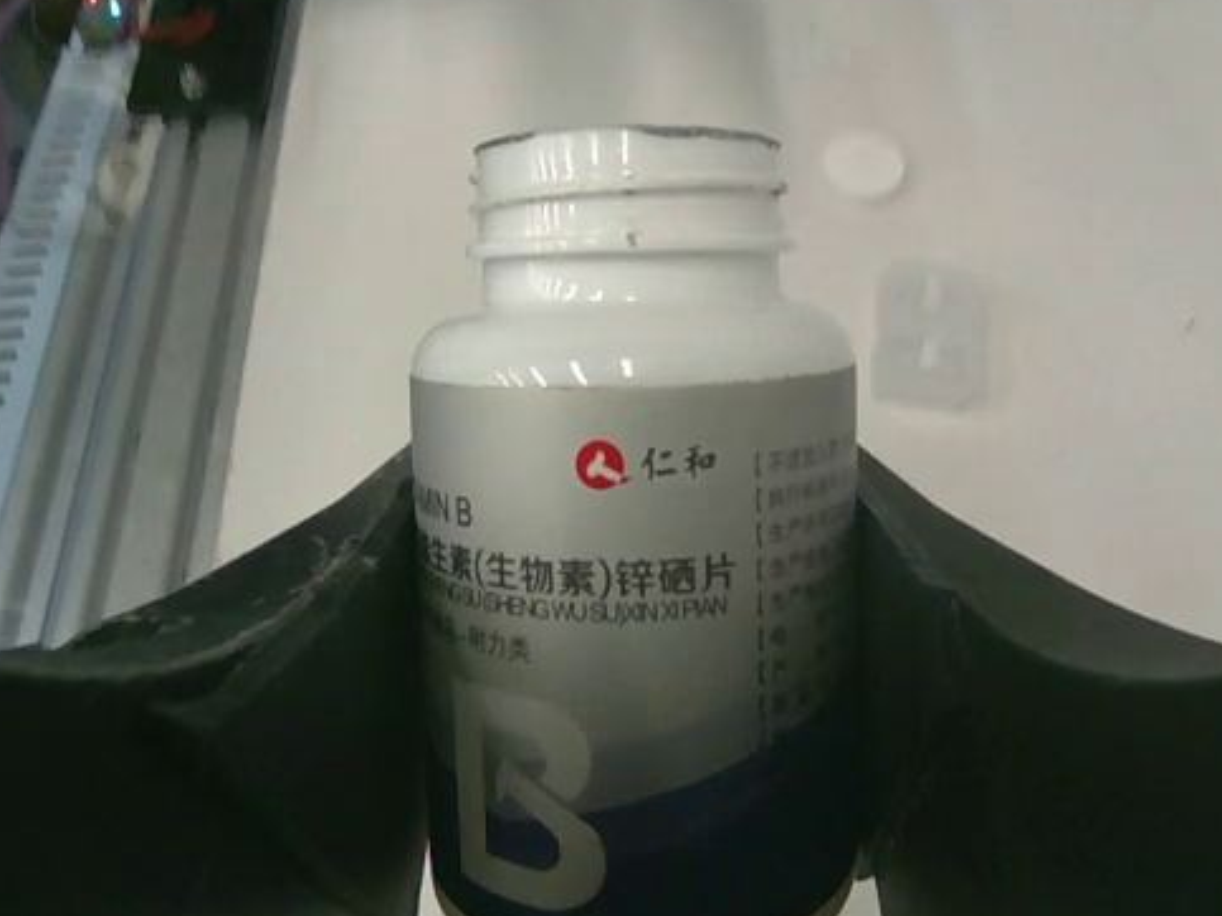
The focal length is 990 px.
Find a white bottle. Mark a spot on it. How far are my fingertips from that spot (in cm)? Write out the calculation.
Where the fingertips would meet: pixel (642, 450), depth ≈ 14.9 cm
White bottle: pixel (633, 428), depth ≈ 9.0 cm
Ahead = object depth - fingertip depth = 9.0 - 14.9 = -5.9 cm
Right of the fingertips ≈ 0.0 cm
Down from the fingertips ≈ -0.9 cm
Total distance = √(ahead² + right² + down²) = √((-5.9)² + 0.0² + (-0.9)²) = 6.0 cm
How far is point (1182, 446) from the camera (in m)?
0.40
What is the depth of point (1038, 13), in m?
0.53
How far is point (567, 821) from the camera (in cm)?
9.3
